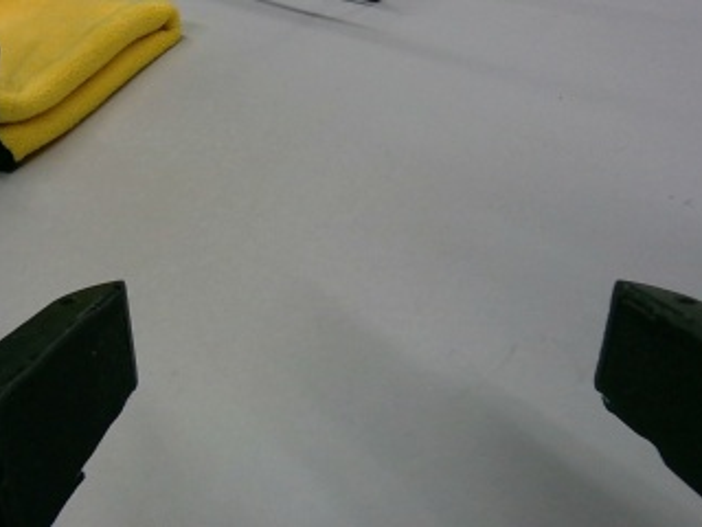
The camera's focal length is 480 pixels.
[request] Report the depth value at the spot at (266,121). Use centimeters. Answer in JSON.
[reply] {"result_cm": 23.2}
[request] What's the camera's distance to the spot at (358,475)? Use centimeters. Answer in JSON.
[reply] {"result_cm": 12.8}
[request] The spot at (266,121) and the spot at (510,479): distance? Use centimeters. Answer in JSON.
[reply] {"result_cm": 18.4}
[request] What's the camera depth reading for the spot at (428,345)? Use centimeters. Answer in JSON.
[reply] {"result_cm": 14.8}
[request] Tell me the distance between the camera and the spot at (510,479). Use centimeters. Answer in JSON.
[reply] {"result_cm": 12.2}
